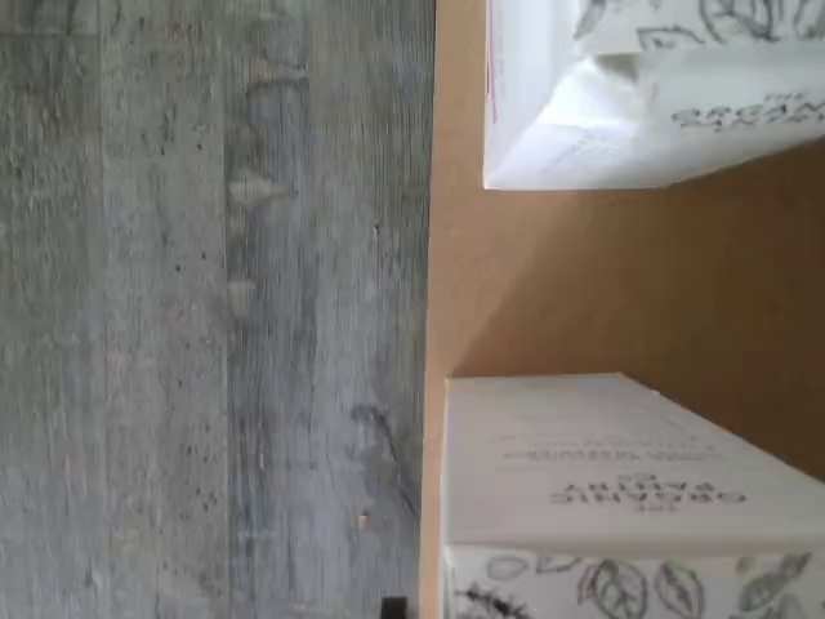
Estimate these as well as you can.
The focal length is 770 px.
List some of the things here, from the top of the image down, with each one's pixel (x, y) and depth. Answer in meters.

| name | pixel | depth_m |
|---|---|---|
| white printed box | [580, 94] | 0.119 |
| brown cardboard sheet | [709, 293] | 0.284 |
| white printed box | [589, 497] | 0.126 |

